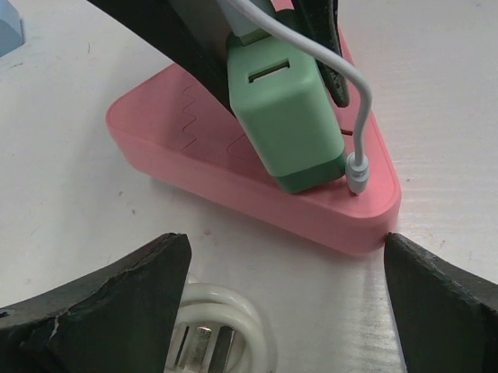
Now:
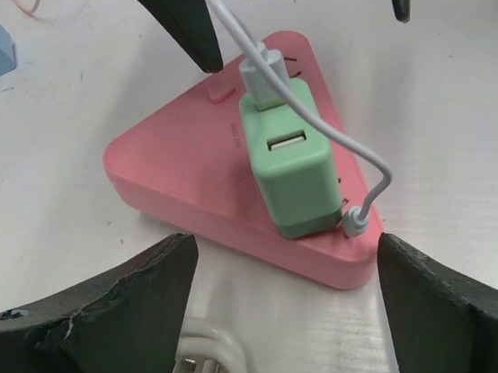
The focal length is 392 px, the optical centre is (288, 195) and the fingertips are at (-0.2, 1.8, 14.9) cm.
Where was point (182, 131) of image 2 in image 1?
[185, 88]
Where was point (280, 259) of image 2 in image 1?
[284, 220]
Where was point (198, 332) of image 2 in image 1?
[211, 298]
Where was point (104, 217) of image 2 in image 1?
[115, 188]
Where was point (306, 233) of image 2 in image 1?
[308, 186]
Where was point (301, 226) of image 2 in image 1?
[299, 176]
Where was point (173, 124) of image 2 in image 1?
[175, 82]
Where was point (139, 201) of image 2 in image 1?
[145, 165]
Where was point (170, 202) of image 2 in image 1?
[172, 161]
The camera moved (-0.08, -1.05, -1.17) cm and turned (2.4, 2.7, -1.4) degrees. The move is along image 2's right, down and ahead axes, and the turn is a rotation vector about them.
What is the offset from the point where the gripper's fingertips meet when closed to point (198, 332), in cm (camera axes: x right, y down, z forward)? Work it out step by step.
In image 1: (211, 298)
Lens distortion: small
With the camera's turn undone = (211, 298) rotated by (-2.4, -2.7, 1.4) degrees = (188, 315)
Disparity in y = 315 - 332 = -17 px
Pixels from centre = 315 - 195 = 120 px
Depth = (focal length * move down - pixels from centre * move ahead) / disparity = (392 * (-1.05) - 120 * (-1.17)) / (-17) = (-411.6 - (-140.4)) / (-17) = -271.2 / (-17) = 16.0 cm
Right of the camera = (x - centre x) * depth / focal length = (198 - 288) * 16.0 / 392 = -3.7 cm
Down from the camera = (y - centre y) * depth / focal length = (332 - 195) * 16.0 / 392 = 5.6 cm
From the fingertips = (right, down, depth) - fingertips = (-3.7, 5.6, 16.0) - (-0.2, 1.8, 14.9) = (-3.5, 3.8, 1.1) cm
Between the fingers? no
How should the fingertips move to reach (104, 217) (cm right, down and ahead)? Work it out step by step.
In image 1: (115, 188)
Lens distortion: small
With the camera's turn undone = (115, 188) rotated by (-2.4, -2.7, 1.4) degrees = (92, 200)
Disparity in y = 200 - 217 = -17 px
Pixels from centre = 200 - 195 = 5 px
Depth = (focal length * move down - pixels from centre * move ahead) / disparity = (392 * (-1.05) - 5 * (-1.17)) / (-17) = (-411.6 - (-5.85)) / (-17) = -405.75 / (-17) = 23.9 cm
Right of the camera = (x - centre x) * depth / focal length = (104 - 288) * 23.9 / 392 = -11.2 cm
Down from the camera = (y - centre y) * depth / focal length = (217 - 195) * 23.9 / 392 = 1.3 cm
From the fingertips = (right, down, depth) - fingertips = (-11.2, 1.3, 23.9) - (-0.2, 1.8, 14.9) = (-11.0, -0.5, 9.0) cm
Between the fingers? no
